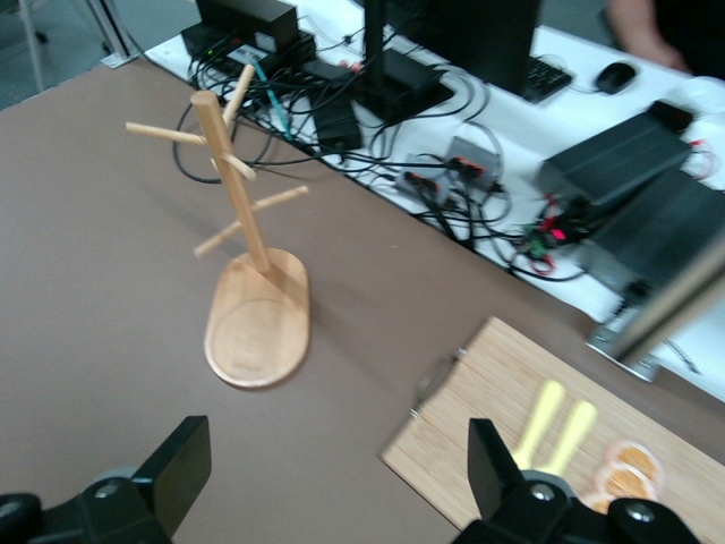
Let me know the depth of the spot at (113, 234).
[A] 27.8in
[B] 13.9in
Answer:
A
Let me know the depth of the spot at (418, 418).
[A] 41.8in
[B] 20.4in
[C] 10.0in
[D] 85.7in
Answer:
B
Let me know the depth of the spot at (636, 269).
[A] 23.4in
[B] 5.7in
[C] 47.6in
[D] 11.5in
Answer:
A
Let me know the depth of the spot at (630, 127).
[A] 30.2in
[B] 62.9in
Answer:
A
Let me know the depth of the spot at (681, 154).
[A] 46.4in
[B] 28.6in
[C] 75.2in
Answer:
B
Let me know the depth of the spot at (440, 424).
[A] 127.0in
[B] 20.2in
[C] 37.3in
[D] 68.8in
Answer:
B
